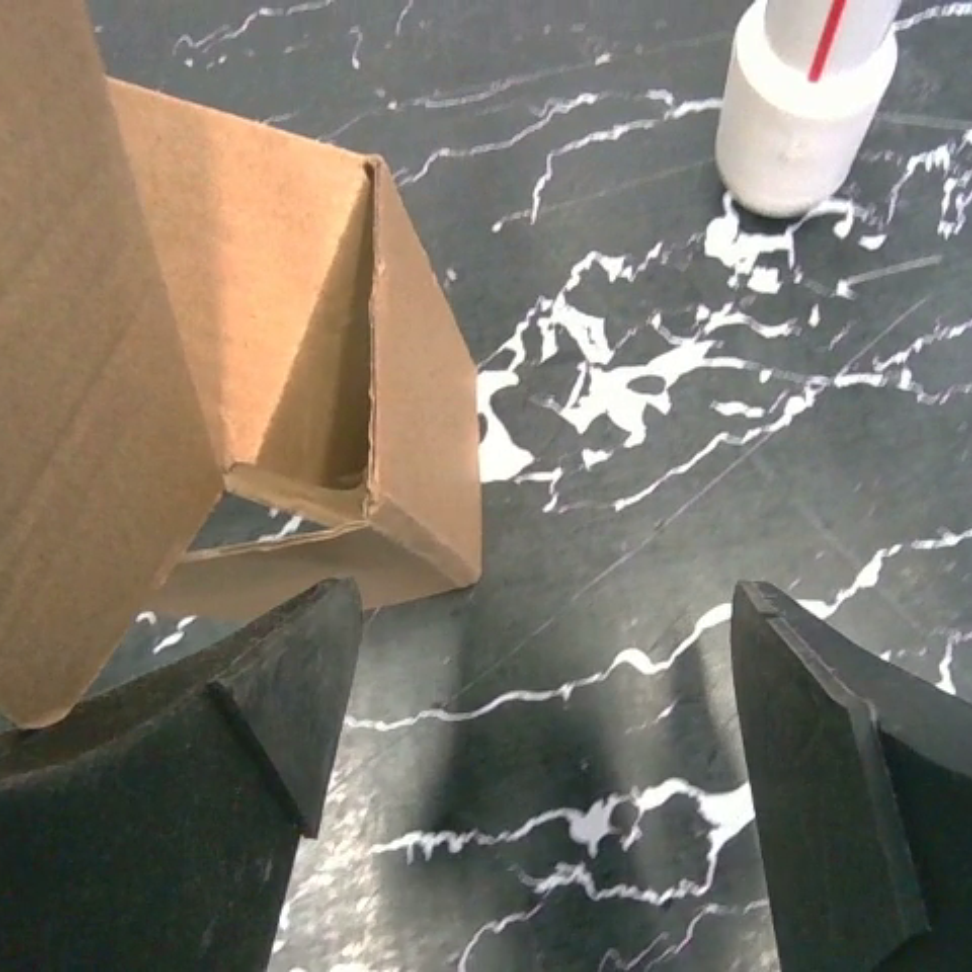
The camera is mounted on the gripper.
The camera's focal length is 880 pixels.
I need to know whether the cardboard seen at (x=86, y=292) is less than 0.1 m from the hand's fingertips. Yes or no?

yes

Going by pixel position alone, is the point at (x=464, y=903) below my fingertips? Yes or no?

yes

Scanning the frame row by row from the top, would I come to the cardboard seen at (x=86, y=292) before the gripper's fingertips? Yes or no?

yes

